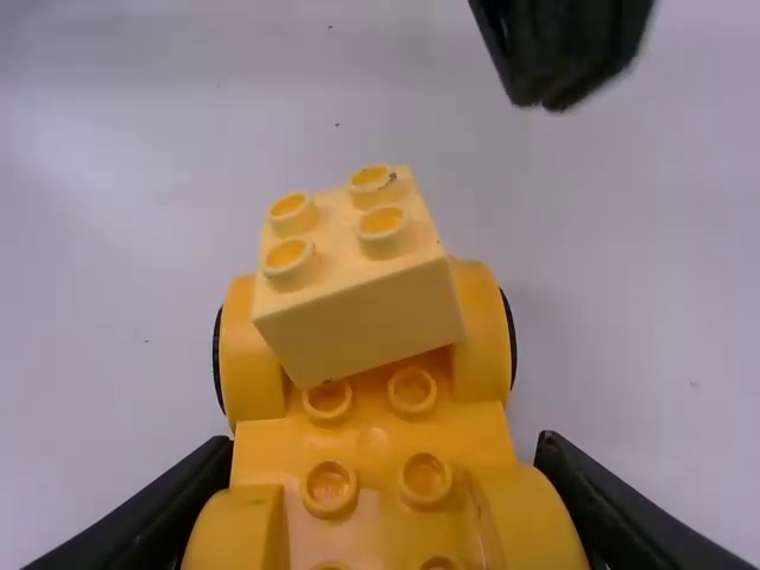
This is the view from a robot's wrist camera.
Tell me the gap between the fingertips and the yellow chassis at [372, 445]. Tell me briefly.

The yellow chassis at [372, 445] sits 1.3 cm from the gripper's fingertips.

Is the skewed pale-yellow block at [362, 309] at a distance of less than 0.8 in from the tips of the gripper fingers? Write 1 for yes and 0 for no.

0

